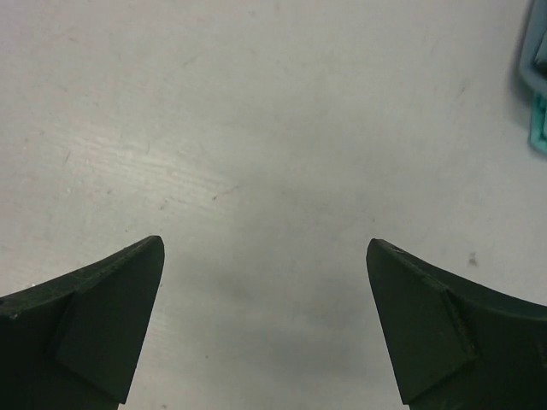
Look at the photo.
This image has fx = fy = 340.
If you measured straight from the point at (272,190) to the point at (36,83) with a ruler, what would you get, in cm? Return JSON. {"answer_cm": 17.6}
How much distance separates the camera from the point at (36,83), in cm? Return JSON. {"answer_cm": 22.4}
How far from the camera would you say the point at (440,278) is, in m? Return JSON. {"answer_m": 0.096}
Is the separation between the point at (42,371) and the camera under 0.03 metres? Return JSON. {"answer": false}
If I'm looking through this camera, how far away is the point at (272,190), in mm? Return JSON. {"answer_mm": 243}
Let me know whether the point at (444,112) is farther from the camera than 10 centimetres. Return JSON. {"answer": true}
